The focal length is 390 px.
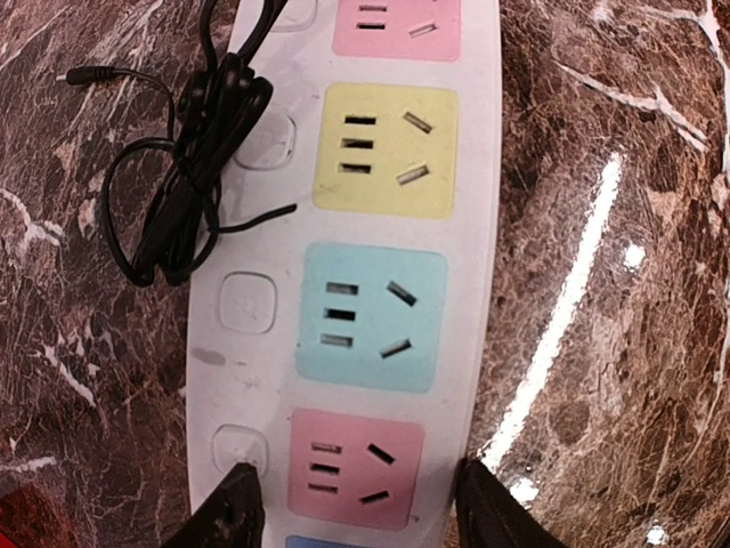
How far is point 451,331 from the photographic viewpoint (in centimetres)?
8.9

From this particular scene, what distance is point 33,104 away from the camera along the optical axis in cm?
14.0

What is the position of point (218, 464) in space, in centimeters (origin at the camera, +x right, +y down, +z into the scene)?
(-3.8, 5.2, 9.6)

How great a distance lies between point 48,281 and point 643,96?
25.7cm

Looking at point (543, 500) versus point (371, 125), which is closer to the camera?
point (371, 125)

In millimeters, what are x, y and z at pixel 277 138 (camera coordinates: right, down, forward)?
(-19, -34, 92)

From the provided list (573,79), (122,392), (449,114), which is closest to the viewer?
(449,114)

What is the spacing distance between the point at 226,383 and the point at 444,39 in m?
0.105

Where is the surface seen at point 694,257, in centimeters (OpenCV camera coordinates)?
(12.6, -0.7, 10.7)

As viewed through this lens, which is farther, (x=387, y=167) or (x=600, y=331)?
(x=600, y=331)

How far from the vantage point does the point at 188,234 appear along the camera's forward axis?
91mm

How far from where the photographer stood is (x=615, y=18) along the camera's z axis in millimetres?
109

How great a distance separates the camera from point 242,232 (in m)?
0.093

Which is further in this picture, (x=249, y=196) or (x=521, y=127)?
(x=521, y=127)

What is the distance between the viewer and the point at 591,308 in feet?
0.372

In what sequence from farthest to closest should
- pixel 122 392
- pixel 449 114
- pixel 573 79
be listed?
pixel 122 392 > pixel 573 79 > pixel 449 114

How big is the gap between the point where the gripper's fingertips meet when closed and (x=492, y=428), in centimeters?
5.0

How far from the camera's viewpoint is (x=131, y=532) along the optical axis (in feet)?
0.447

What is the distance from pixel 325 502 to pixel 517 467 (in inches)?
2.71

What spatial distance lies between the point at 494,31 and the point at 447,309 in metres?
0.075

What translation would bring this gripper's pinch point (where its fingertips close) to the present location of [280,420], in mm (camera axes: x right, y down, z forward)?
(-21, -17, 1)

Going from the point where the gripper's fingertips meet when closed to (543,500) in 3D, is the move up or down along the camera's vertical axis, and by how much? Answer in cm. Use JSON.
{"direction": "down", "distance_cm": 2.8}

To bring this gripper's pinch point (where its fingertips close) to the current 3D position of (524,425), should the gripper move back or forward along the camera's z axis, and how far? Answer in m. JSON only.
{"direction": "forward", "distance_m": 0.024}

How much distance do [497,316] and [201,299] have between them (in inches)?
3.44

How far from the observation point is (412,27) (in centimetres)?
8.8

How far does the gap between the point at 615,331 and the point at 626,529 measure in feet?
0.291

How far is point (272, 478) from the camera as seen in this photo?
0.308ft
